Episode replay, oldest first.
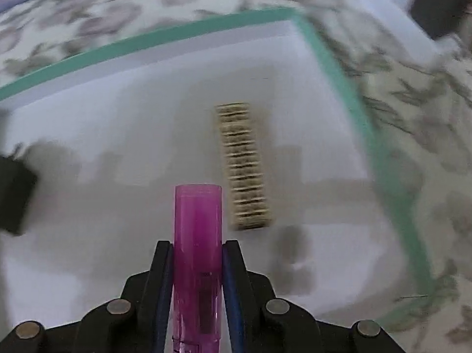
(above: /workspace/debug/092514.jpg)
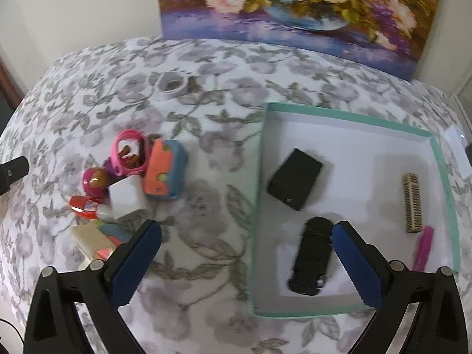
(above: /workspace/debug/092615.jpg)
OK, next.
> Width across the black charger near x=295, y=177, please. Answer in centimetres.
4.0 centimetres
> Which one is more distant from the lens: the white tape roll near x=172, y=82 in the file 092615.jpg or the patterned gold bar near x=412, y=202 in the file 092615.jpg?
the white tape roll
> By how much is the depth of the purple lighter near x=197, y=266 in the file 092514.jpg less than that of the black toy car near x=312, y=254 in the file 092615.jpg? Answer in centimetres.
5.1 centimetres
